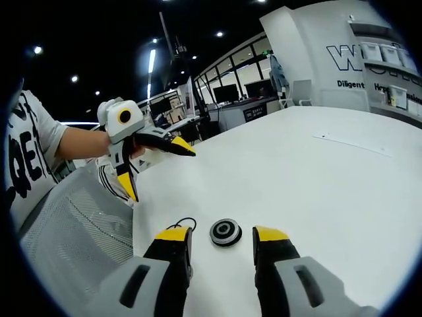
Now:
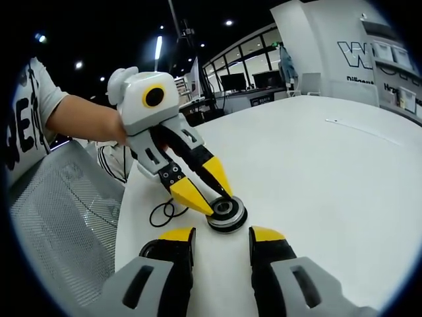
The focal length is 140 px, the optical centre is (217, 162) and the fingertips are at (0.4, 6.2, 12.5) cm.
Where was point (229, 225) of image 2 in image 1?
[228, 241]
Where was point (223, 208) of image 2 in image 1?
[223, 229]
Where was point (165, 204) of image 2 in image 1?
[174, 225]
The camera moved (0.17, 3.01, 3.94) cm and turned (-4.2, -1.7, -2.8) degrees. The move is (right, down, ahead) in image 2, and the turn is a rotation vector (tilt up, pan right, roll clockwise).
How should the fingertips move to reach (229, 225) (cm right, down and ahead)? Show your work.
Match in image 1: (228, 241)
Lens distortion: too large to triangulate
Depth by eye ≈ 12.7 cm
Right of the camera ≈ 1.2 cm
Down from the camera ≈ 6.2 cm
From the fingertips = (right, down, depth) − fingertips = (1.2, 6.2, 12.7) − (0.4, 6.2, 12.5) = (0.8, 0.0, 0.2) cm
Between the fingers? yes
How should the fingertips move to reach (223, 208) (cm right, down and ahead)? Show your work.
Match in image 1: (223, 229)
Lens distortion: small
With the camera's turn undone = (223, 229) rotated by (4.2, 1.7, 2.8) degrees = (224, 217)
Parallax in y = 217 − 208 = 9 px, too small to triangulate
Depth by eye ≈ 14.1 cm
Right of the camera ≈ 0.6 cm
Down from the camera ≈ 4.8 cm
From the fingertips = (right, down, depth) − fingertips = (0.6, 4.8, 14.1) − (0.4, 6.2, 12.5) = (0.2, -1.4, 1.6) cm
Between the fingers? no
